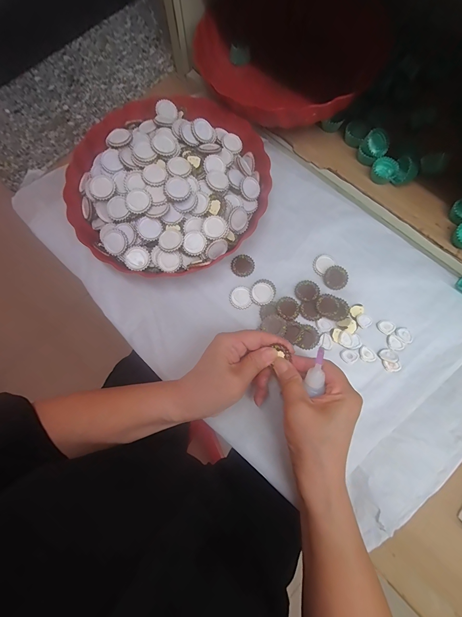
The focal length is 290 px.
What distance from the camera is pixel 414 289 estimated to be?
34.4cm

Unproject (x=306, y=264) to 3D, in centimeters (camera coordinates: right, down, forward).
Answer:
(9.4, -5.5, 35.7)

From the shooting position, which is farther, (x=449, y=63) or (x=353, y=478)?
(x=449, y=63)

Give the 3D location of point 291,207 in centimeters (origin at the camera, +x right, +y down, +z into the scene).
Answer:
(7.9, -13.3, 37.7)

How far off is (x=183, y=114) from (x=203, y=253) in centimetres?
20.4

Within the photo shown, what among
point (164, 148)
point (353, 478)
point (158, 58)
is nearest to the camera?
point (353, 478)

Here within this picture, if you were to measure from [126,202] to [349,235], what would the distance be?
27.2 cm

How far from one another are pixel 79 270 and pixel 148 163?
0.16 m

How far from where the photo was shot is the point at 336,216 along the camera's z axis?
37.2cm

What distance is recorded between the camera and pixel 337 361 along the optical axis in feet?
1.07

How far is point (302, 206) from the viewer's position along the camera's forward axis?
377 mm

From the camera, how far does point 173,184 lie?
31.4cm

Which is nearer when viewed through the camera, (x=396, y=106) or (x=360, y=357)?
(x=360, y=357)

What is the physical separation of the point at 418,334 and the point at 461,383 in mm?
63

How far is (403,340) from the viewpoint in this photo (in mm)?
329

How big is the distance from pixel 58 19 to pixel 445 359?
0.79 m

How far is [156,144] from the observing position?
1.074 feet

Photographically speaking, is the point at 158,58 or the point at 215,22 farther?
the point at 158,58

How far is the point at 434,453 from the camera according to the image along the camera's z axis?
288 millimetres

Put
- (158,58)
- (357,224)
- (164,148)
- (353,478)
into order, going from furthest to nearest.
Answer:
1. (158,58)
2. (357,224)
3. (164,148)
4. (353,478)

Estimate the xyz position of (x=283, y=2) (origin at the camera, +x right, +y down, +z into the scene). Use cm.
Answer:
(7.1, -41.3, 38.7)

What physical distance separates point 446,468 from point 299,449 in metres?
0.17

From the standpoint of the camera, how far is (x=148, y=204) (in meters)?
0.31
